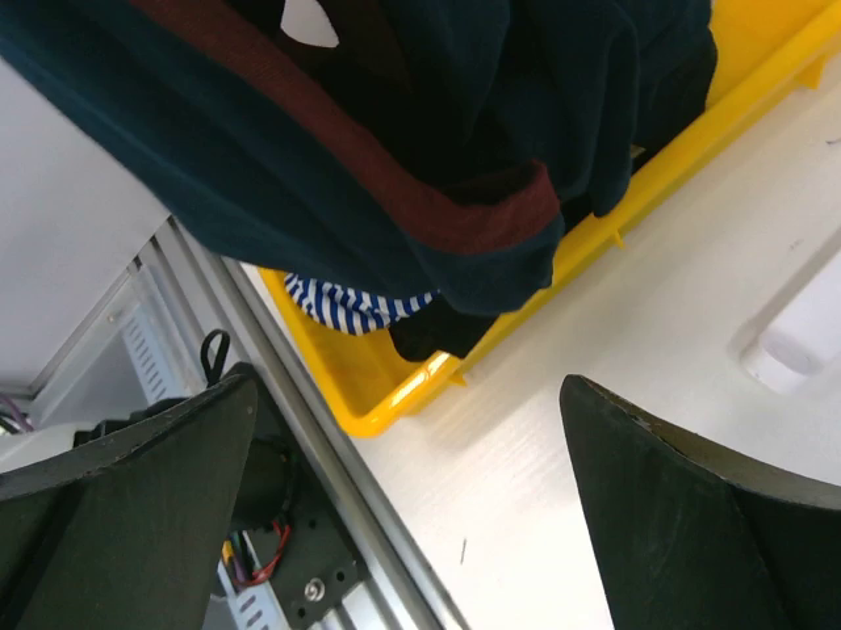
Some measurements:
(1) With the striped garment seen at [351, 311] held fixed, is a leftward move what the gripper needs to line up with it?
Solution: Yes.
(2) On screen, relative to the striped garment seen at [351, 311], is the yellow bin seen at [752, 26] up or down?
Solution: Up.
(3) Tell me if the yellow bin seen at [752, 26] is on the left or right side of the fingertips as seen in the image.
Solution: Right.
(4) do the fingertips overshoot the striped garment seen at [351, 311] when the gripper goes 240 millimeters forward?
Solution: Yes.
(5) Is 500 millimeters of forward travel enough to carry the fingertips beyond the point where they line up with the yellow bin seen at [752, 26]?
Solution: Yes.
